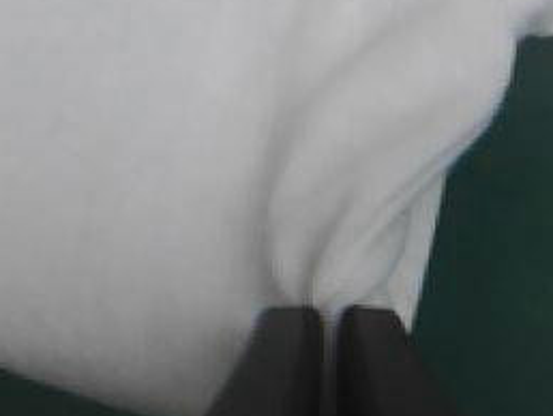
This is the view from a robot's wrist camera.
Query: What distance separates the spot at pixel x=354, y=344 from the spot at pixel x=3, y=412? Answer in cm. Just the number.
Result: 14.4
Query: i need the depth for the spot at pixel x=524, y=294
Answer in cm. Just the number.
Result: 21.5
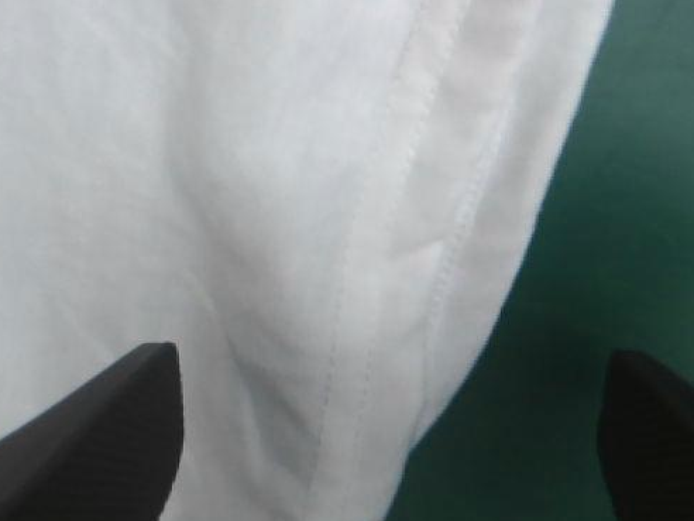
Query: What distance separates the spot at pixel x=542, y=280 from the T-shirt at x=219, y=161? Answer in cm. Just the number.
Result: 6.4
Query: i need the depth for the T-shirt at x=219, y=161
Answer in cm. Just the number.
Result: 12.9
